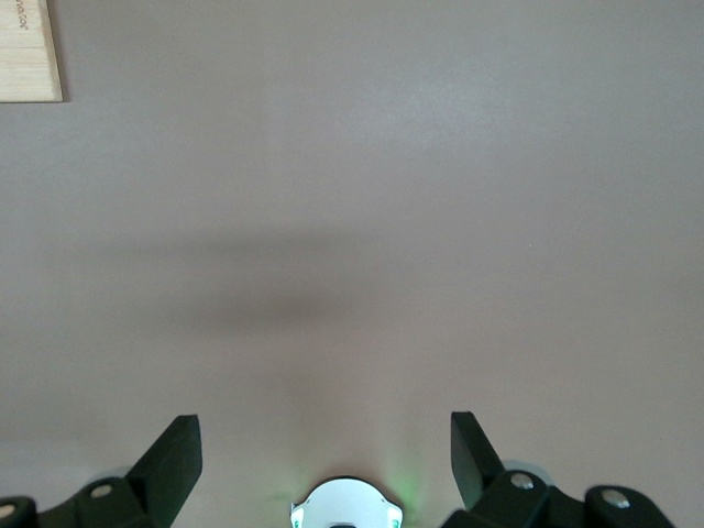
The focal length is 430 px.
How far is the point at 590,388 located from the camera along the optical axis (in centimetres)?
65.7

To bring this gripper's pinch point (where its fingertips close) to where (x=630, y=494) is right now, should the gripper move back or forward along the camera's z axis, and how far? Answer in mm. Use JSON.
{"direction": "back", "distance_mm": 69}

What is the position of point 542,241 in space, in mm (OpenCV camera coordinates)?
(268, -35, 605)

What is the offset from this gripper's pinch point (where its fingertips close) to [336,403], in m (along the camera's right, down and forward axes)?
(-0.019, 0.159, 0.512)

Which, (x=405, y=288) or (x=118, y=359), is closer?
(x=405, y=288)

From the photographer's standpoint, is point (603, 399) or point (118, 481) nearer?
point (118, 481)

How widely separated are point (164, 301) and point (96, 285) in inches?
4.17

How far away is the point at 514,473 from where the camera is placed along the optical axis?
108 millimetres

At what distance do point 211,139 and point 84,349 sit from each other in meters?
0.392

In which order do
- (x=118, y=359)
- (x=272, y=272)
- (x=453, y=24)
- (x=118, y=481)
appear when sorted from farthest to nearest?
(x=118, y=359) > (x=272, y=272) > (x=453, y=24) > (x=118, y=481)

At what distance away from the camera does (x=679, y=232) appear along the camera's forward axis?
1.957 feet

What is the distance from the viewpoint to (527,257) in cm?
61.2

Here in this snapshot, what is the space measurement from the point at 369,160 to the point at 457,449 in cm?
48.7

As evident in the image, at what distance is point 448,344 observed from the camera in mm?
647

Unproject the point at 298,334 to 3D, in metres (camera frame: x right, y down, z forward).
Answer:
(-0.086, 0.106, 0.650)

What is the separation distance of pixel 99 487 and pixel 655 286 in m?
0.718

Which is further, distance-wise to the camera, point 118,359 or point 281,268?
point 118,359

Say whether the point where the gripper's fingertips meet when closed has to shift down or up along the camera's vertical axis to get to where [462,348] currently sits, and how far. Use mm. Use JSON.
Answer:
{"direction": "down", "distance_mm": 66}

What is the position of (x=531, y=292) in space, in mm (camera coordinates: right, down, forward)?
(260, 39, 623)

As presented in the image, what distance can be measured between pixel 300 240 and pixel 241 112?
0.191 m

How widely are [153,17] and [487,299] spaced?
59.8 centimetres

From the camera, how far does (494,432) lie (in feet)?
2.233

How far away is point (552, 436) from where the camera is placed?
678 millimetres

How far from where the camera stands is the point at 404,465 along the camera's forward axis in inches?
27.59

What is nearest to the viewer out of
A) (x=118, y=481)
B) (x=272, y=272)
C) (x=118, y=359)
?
(x=118, y=481)

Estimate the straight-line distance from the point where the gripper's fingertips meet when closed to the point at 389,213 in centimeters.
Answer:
46.2

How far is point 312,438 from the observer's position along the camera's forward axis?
693 mm
